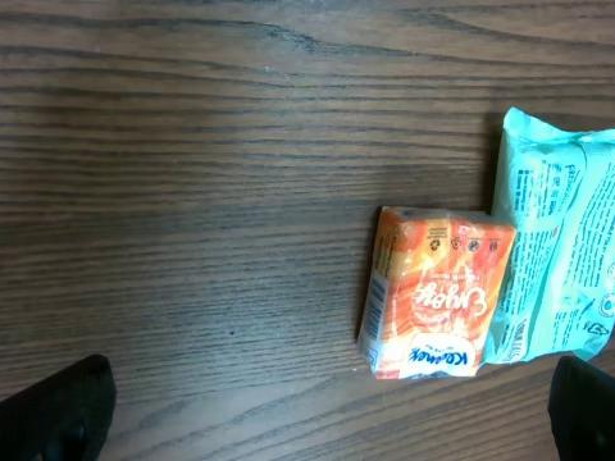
Give me the depth of the spot at pixel [210, 90]. (in centimetres) Answer: 15.3 centimeters
What distance separates the spot at pixel [464, 302] from the camera in centimetres? Answer: 17.3 centimeters
How much distance separates the camera from the spot at pixel [588, 249] in centimetres? Answer: 18.1 centimeters
